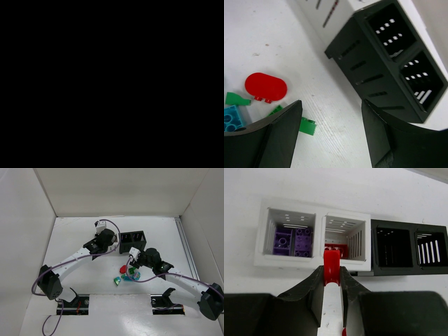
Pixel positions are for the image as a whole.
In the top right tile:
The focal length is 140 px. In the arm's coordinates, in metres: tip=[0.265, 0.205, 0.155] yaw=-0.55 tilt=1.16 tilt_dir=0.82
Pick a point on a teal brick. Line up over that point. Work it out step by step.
Teal brick: at (231, 119)
Going straight down, the gripper lands at: (306, 110)
Error right in the picture ≈ -0.114 m
Error up in the picture ≈ -0.016 m
Picture right, in the arm's axes = (cos(yaw), sin(yaw)) = (cos(-0.55), sin(-0.55)) = (0.853, -0.523)
Picture up, in the arm's axes = (-sin(yaw), cos(yaw)) = (0.523, 0.853)
Move = error right * picture right + error up * picture up = -0.114 * (0.853, -0.523) + (-0.016) * (0.523, 0.853) = (-0.106, 0.046) m
Goal = tip + move = (0.265, 0.205) + (-0.106, 0.046) = (0.159, 0.251) m
Length of the move = sqrt((-0.106)^2 + 0.046^2) = 0.116 m
Lined up to begin with (within 0.02 m)? 0.116 >= 0.02, so no
